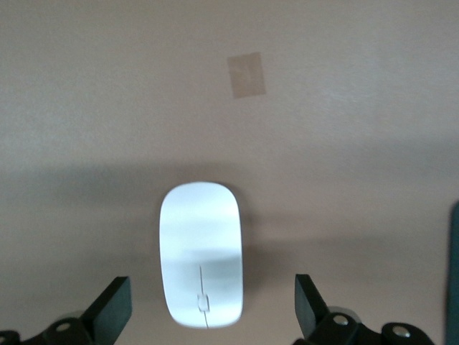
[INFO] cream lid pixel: cream lid not found
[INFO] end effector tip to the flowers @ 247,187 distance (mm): not in view
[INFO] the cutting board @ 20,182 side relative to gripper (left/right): not in the image
[INFO] mouse pixel: 199,251
